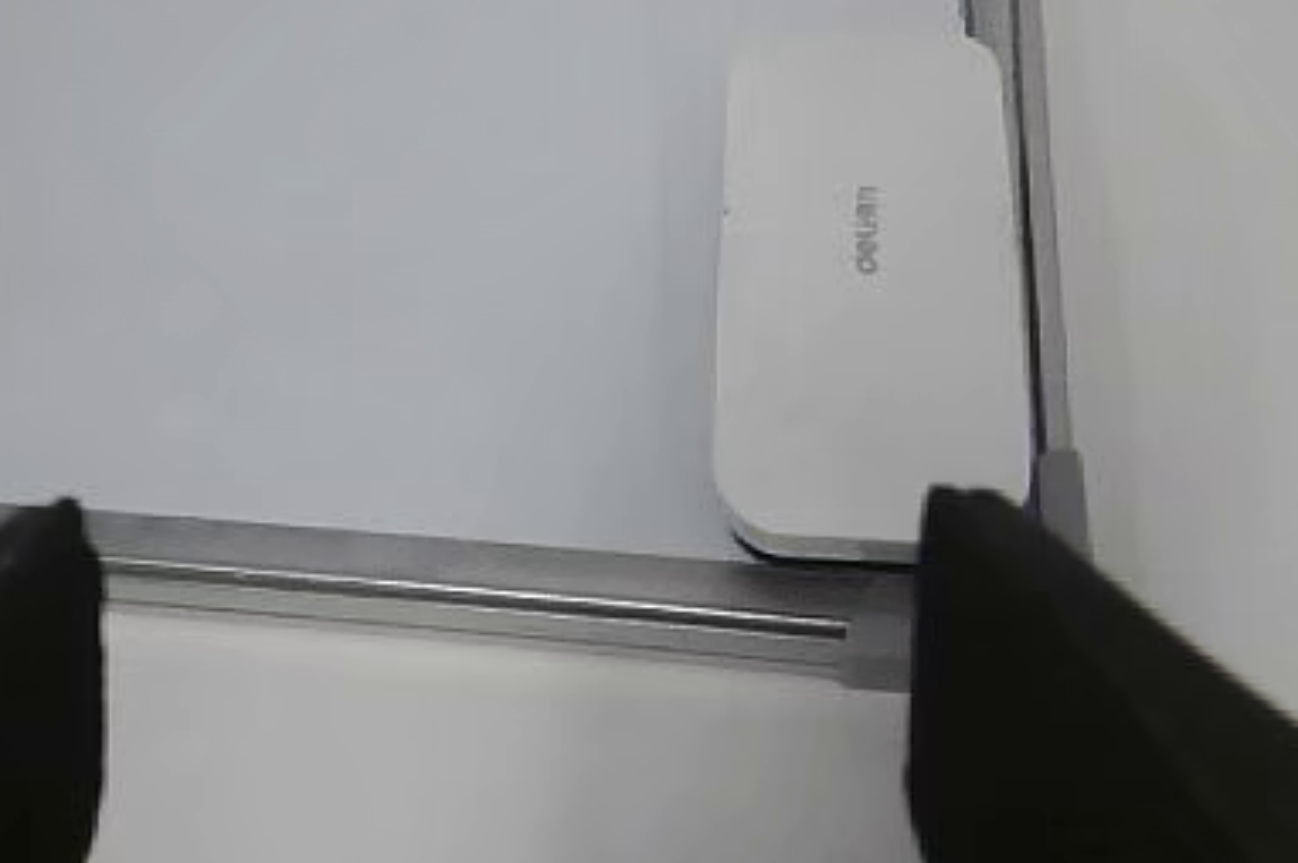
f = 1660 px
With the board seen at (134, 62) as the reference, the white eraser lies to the right in the picture.
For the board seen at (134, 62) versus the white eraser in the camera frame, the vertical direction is up.
